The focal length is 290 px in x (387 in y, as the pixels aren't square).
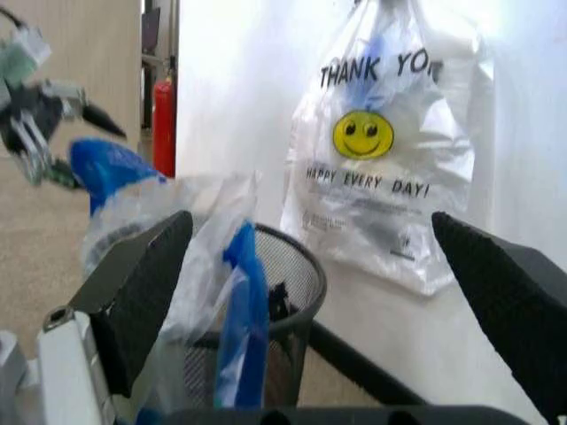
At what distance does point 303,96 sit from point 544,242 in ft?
1.491

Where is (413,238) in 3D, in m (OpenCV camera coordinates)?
(0.194, 0.026, 0.418)

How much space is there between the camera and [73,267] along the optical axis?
0.806 metres

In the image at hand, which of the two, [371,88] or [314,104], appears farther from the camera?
[314,104]

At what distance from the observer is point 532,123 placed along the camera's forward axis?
37.3cm

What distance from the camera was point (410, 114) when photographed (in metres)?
0.415

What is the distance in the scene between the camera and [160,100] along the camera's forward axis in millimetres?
1078

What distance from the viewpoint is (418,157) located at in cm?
41.2

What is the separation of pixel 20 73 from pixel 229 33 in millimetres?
572

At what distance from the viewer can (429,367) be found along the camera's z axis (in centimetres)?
48.4

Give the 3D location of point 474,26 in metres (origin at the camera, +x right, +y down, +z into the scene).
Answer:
(0.278, -0.201, 0.408)

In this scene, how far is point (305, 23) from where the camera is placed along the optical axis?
62.4 cm

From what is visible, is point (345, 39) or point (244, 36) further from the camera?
point (244, 36)

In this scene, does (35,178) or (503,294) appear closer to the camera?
(503,294)

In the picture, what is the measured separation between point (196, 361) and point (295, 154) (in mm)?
424

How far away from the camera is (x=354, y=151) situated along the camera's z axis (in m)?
0.474

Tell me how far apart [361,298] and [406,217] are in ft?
0.616

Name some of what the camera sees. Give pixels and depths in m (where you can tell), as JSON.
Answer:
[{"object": "red fire extinguisher", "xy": [162, 123], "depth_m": 1.092}, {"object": "black mesh trash bin", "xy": [288, 274]}]
